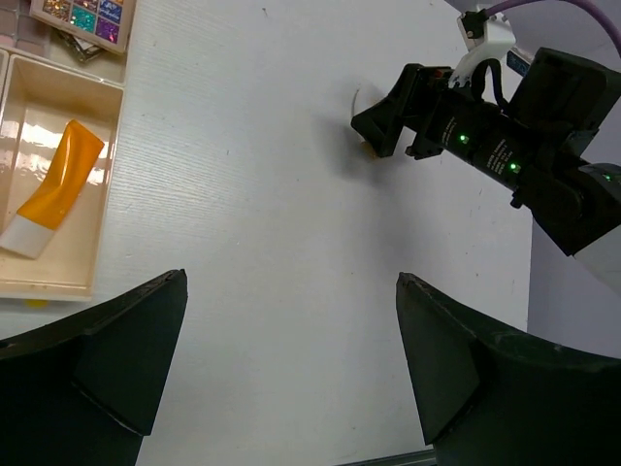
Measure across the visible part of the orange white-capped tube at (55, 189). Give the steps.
Real size ≈ 11.6 cm
Endpoints: (17, 253), (90, 131)
Size in the image = sqrt((90 - 17)^2 + (253 - 131)^2) = 142 px
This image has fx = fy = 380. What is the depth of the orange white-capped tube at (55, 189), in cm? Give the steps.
Depth = focal length * real size / size in the image = 380 * 11.6 / 142 = 31.0 cm
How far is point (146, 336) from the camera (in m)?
0.11
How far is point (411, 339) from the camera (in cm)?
12.7
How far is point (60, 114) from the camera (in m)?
0.33
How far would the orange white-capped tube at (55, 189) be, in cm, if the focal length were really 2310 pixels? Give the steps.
Depth = focal length * real size / size in the image = 2310 * 11.6 / 142 = 188.7 cm
